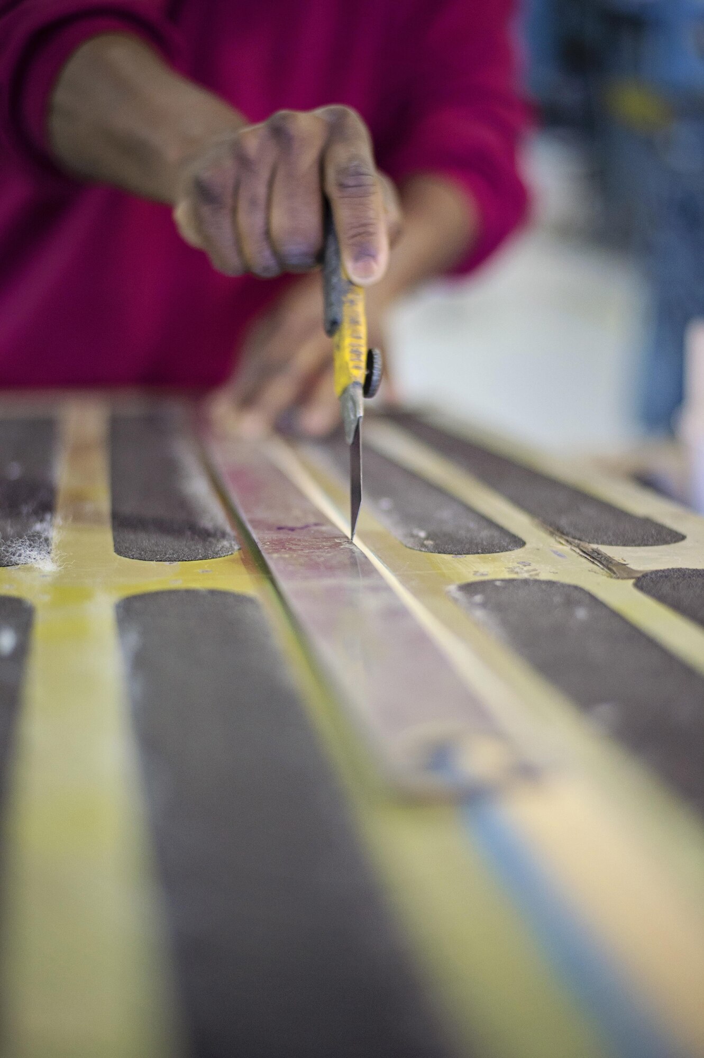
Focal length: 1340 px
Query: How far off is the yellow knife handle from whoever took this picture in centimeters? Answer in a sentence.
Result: The image puts the yellow knife handle at a depth of 55.7 cm.
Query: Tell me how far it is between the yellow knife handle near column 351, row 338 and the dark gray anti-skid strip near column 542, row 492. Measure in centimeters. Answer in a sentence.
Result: The distance separating the yellow knife handle near column 351, row 338 and the dark gray anti-skid strip near column 542, row 492 is roughly 13.7 cm.
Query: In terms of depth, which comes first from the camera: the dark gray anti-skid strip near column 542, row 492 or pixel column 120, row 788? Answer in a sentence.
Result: Of the dark gray anti-skid strip near column 542, row 492 and pixel column 120, row 788, nearest the camera position is pixel column 120, row 788.
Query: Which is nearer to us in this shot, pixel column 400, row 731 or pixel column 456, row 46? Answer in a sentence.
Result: For pixel column 400, row 731 versus pixel column 456, row 46, closer to the camera is pixel column 400, row 731.
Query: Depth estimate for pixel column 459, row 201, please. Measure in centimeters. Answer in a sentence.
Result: Relative to the camera, pixel column 459, row 201 sits at a depth of 88.5 cm.
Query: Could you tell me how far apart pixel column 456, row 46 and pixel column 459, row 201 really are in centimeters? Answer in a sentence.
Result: The distance from pixel column 456, row 46 to pixel column 459, row 201 is 11.4 cm.
